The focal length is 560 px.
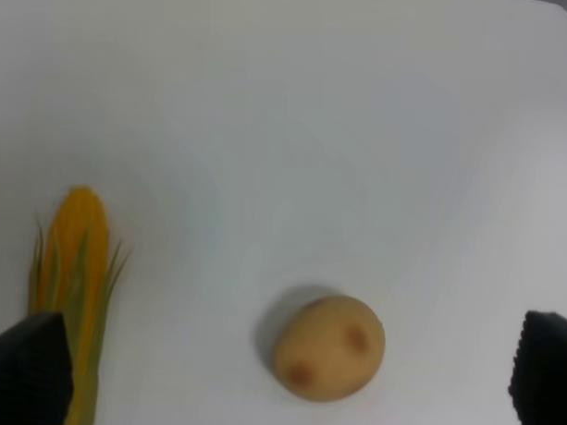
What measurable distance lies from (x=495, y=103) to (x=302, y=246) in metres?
0.21

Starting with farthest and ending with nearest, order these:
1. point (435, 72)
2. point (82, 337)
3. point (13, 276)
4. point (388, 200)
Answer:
1. point (435, 72)
2. point (388, 200)
3. point (13, 276)
4. point (82, 337)

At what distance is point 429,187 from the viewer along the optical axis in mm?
441

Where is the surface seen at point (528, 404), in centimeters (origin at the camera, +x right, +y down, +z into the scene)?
(5.1, 4.0, 11.7)

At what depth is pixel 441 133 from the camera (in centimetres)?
45.5

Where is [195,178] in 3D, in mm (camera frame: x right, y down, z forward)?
(-66, -25, 419)

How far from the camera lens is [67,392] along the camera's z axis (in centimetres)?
12.1

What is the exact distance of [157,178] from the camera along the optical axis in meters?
0.41

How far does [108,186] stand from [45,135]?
60 mm

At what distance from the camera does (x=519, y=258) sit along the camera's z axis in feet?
1.42

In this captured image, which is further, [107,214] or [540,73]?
[540,73]

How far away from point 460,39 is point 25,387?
465 millimetres

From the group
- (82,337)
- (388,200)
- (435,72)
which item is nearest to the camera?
(82,337)

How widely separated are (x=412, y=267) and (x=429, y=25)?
21.2 cm

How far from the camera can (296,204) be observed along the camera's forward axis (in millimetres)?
423

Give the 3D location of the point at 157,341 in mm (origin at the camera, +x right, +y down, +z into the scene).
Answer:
(-87, 89, 385)

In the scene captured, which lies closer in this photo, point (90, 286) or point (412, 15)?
point (90, 286)

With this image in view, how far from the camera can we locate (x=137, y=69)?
0.44 m

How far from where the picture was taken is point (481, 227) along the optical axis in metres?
0.44

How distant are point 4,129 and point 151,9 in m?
0.15

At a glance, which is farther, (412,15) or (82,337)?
(412,15)

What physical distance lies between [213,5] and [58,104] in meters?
0.15

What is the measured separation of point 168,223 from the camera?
0.41 m
